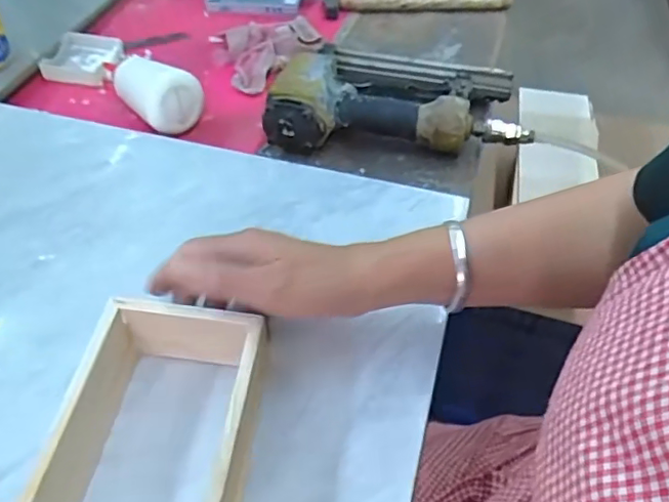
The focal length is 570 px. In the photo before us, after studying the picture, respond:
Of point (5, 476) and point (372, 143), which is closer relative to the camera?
point (5, 476)

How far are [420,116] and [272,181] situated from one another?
0.502 ft

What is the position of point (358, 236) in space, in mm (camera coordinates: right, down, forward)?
(20, -13, 495)

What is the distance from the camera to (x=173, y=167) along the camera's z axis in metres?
0.540

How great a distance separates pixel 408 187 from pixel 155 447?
305mm

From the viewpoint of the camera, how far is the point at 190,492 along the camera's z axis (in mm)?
352

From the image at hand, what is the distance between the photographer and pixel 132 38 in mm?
745

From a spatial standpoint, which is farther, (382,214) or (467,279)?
(382,214)

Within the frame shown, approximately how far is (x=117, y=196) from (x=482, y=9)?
20.90 inches

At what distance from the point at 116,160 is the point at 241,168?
12.0cm

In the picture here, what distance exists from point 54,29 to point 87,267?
1.640 feet

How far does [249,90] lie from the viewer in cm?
65.0

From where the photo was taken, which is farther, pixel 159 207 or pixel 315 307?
pixel 159 207

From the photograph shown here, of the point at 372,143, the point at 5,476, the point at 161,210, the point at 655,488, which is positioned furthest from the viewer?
the point at 372,143

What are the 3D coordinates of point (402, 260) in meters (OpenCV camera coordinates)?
(0.043, 0.006, 0.364)

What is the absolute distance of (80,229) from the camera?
0.490 metres

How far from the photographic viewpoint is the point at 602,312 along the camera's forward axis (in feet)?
0.755

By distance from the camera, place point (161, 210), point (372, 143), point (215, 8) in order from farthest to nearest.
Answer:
point (215, 8)
point (372, 143)
point (161, 210)

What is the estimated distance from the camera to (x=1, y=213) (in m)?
0.501

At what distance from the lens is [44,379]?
0.398 meters

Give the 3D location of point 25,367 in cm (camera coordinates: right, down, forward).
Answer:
(-21.8, 8.2, 40.5)

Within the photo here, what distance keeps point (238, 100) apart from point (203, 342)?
0.346 m

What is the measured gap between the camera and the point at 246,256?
1.188 ft
